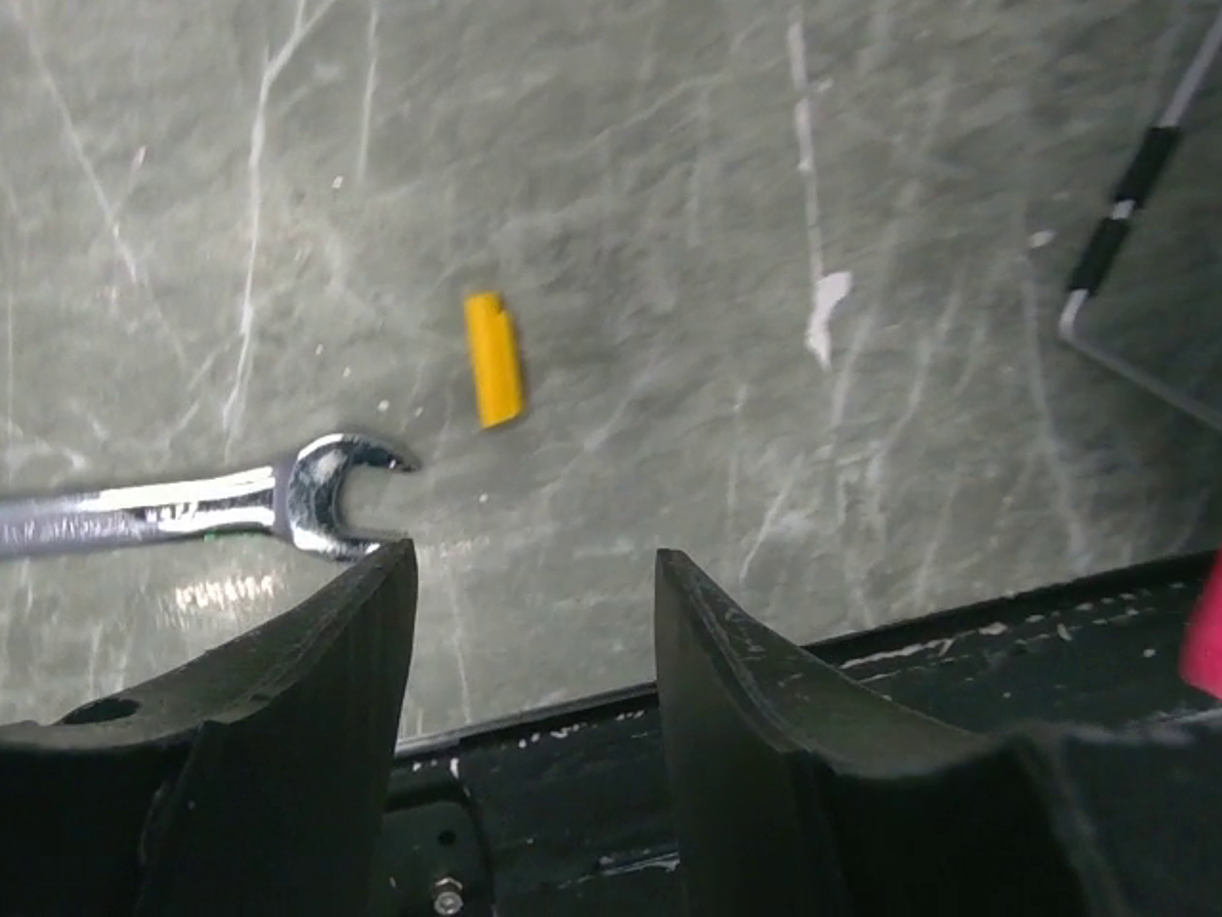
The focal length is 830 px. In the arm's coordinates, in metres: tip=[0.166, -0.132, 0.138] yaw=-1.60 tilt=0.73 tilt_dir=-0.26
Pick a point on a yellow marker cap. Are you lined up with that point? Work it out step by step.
Yellow marker cap: at (495, 362)
Where the gripper would land if lowered straight down: (473, 449)
Offset right in the picture ≈ 0.006 m
Offset up in the picture ≈ 0.029 m
Picture right, in the arm's axes = (cos(yaw), sin(yaw)) = (cos(-1.60), sin(-1.60)) = (-0.029, -1.000)
Picture up, in the arm's axes = (-sin(yaw), cos(yaw)) = (1.000, -0.029)
Move = offset right × picture right + offset up × picture up = 0.006 × (-0.029, -1.000) + 0.029 × (1.000, -0.029) = (0.029, -0.007) m
Target = tip + move = (0.166, -0.132) + (0.029, -0.007) = (0.195, -0.139) m
Distance to move = √(0.029² + (-0.007)²) = 0.030 m
Lined up (within 0.02 m)? 0.030 ≥ 0.02, so no
